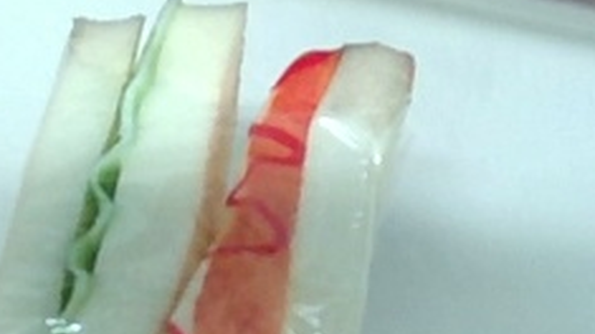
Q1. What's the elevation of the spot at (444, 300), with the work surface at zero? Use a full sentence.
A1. Measured up from the work surface, the spot at (444, 300) is at 0.0 cm.

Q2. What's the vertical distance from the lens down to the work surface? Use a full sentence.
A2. The camera is 26.0 cm above the work surface.

